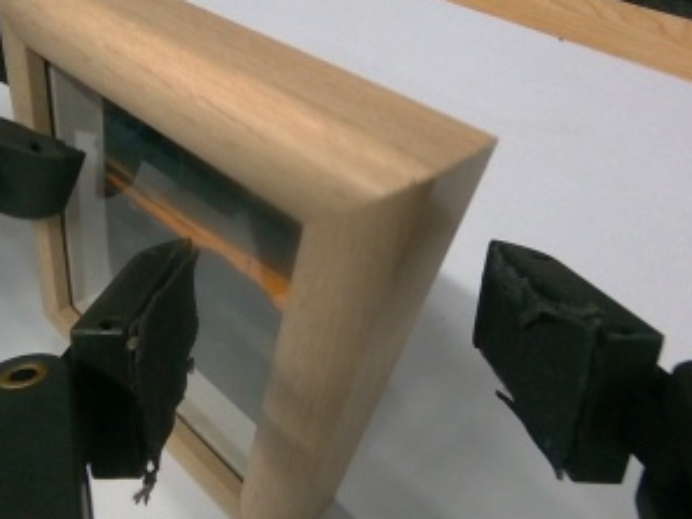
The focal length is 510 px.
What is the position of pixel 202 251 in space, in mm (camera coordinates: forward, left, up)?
(104, 30, 2)

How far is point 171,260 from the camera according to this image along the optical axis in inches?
3.30

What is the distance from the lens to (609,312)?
0.253 ft

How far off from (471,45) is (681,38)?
0.446 feet

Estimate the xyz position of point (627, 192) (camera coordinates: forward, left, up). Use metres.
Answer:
(0.228, -0.117, 0.028)

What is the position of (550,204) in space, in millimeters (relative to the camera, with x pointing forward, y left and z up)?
(224, -85, 23)

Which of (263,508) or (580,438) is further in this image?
(263,508)

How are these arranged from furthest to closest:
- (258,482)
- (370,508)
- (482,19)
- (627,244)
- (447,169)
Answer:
(482,19) > (627,244) > (370,508) > (258,482) > (447,169)

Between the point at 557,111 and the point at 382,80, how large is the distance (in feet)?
0.289

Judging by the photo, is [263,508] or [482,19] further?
[482,19]

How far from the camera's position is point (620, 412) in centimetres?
7.5

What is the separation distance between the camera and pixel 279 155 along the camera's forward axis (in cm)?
7.8

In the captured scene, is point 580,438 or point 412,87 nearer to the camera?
point 580,438

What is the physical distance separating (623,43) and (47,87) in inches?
13.07

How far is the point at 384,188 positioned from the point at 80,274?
122mm

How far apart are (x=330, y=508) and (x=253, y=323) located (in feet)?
0.246

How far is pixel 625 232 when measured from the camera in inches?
8.48

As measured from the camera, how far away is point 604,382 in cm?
7.3

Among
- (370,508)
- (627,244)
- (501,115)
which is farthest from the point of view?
(501,115)

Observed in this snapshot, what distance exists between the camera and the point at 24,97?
11.7 cm

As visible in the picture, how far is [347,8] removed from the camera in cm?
32.1

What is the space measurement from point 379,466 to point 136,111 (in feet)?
0.411

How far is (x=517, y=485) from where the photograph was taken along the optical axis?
159mm
